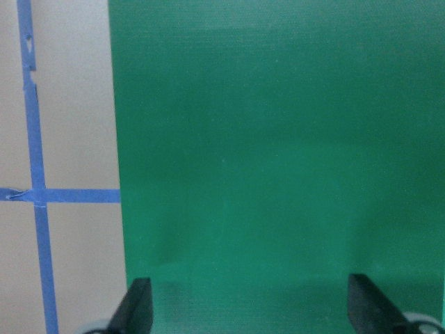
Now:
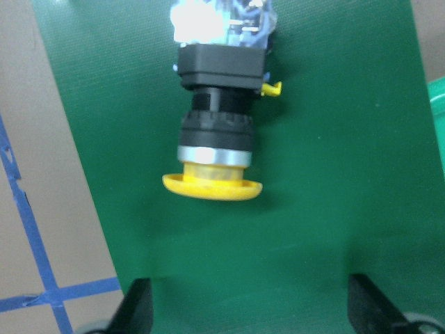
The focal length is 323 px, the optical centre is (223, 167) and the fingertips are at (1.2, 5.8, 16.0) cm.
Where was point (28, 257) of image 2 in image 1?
[24, 150]
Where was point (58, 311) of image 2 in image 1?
[40, 212]
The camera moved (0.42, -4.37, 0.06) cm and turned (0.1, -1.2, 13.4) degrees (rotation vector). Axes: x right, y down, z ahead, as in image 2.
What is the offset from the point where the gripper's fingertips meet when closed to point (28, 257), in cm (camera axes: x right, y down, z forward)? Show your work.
Match in image 1: (24, 150)
Lens distortion: small
With the camera's turn undone = (24, 150) rotated by (-0.1, 1.2, -13.4) degrees = (35, 196)
Parallax in y = 196 − 257 = -61 px
Pixels from centre = 196 − 167 = 29 px
Depth = (focal length × move down − pixels from centre × move ahead) / parallax = (323 × (-4.37) − 29 × 0.06) / (-61) = (-1411.51 − 1.74) / (-61) = -1413.25 / (-61) = 23.2 cm
Right of the camera = (x − centre x) × depth / focal length = (28 − 223) × 23.2 / 323 = -14.0 cm
Down from the camera = (y − centre y) × depth / focal length = (257 − 167) × 23.2 / 323 = 6.5 cm
Offset = (right, down, depth) − fingertips = (-14.0, 6.5, 23.2) − (1.2, 5.8, 16.0) = (-15.2, 0.7, 7.2) cm
Is that point where the fingertips would close? no
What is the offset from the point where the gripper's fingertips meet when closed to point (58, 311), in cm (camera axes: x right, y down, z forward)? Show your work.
Match in image 1: (40, 212)
Lens distortion: small
With the camera's turn undone = (40, 212) rotated by (-0.1, 1.2, -13.4) degrees = (64, 252)
Parallax in y = 252 − 311 = -59 px
Pixels from centre = 252 − 167 = 85 px
Depth = (focal length × move down − pixels from centre × move ahead) / parallax = (323 × (-4.37) − 85 × 0.06) / (-59) = (-1411.51 − 5.1) / (-59) = -1416.61 / (-59) = 24.0 cm
Right of the camera = (x − centre x) × depth / focal length = (58 − 223) × 24.0 / 323 = -12.3 cm
Down from the camera = (y − centre y) × depth / focal length = (311 − 167) × 24.0 / 323 = 10.7 cm
Offset = (right, down, depth) − fingertips = (-12.3, 10.7, 24.0) − (1.2, 5.8, 16.0) = (-13.5, 4.9, 8.0) cm
Is that point where the fingertips would close? no
